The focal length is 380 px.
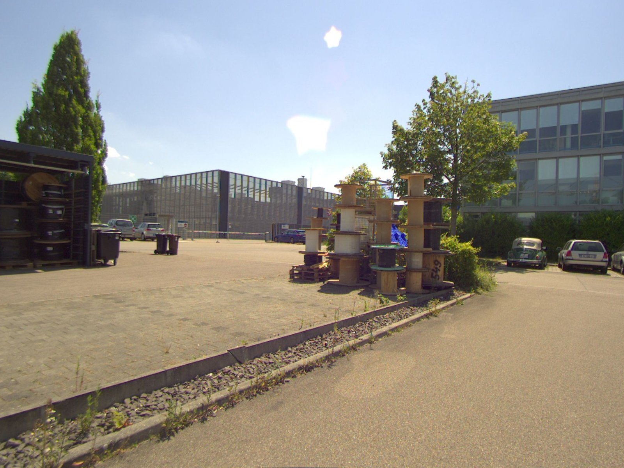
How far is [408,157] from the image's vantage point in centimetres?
2454

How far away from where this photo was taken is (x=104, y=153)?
692 inches

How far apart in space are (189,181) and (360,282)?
163 ft

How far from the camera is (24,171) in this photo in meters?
12.8

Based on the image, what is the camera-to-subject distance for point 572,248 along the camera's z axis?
1794 cm

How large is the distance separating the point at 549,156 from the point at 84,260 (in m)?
29.1

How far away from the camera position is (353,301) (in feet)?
25.2

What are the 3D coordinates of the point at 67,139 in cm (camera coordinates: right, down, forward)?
(-1021, -378, 1586)

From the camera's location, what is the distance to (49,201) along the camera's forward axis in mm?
12068

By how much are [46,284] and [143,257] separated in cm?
634

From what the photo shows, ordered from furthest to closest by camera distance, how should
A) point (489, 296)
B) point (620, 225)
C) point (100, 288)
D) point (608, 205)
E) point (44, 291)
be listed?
point (608, 205) → point (620, 225) → point (489, 296) → point (100, 288) → point (44, 291)

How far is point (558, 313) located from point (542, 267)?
1172cm

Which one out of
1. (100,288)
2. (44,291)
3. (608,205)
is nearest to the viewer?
(44,291)

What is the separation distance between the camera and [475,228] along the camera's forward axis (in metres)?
26.2

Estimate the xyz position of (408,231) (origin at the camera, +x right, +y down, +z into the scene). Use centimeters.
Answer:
(238, -6, 950)

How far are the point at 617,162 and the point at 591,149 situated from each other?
5.58ft

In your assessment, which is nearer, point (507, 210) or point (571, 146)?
point (571, 146)

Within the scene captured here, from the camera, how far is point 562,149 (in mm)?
26686

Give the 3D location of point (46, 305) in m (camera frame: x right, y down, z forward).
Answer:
(-4.29, 1.12, 6.12)

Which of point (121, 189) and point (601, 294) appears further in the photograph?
point (121, 189)

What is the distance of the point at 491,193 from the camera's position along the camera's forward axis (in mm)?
23400

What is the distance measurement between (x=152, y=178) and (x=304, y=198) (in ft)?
81.8

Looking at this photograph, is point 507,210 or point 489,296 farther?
point 507,210
